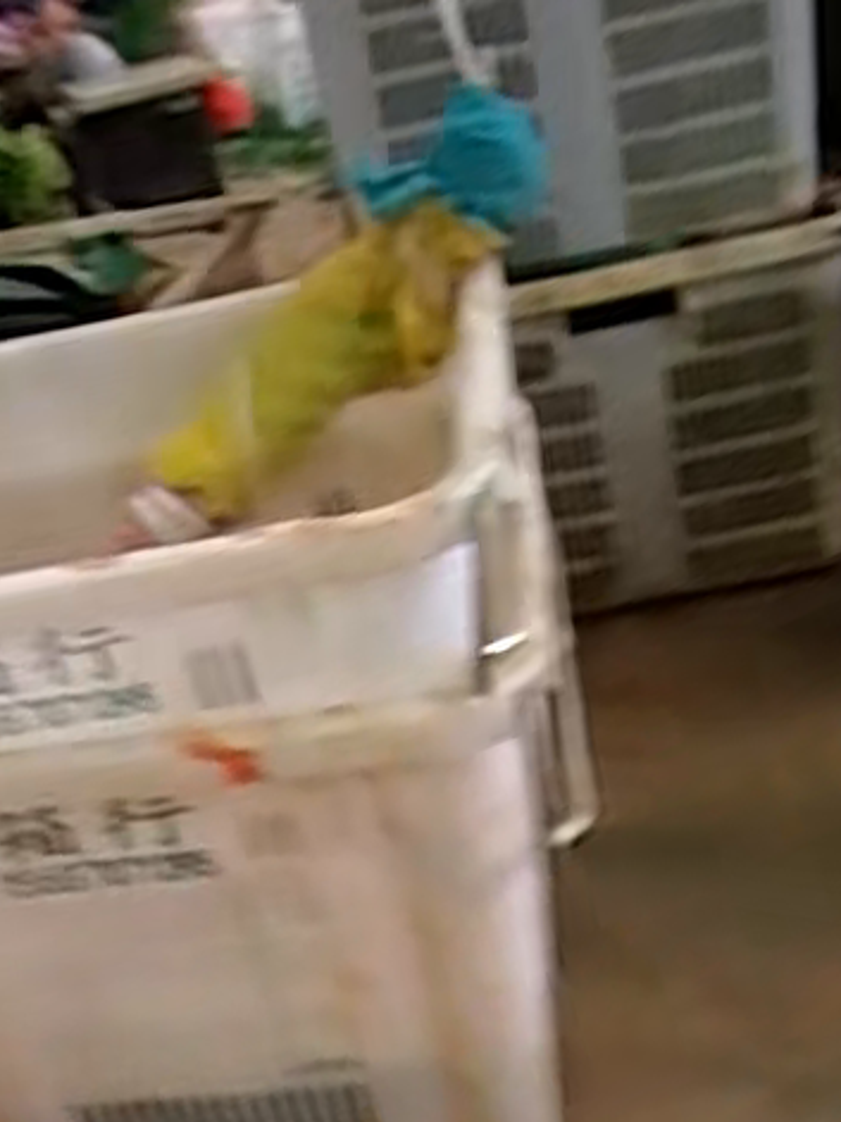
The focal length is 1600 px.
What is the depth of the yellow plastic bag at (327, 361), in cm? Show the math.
Edge pixels: (466, 215), (198, 512)
Real span ≈ 26.5 cm
Span in the image = √((466 − 198)² + (512 − 215)²) = 400 px
Depth = focal length × real span ÷ span in the image = 1600 × 26.5 ÷ 400 = 106.0 cm
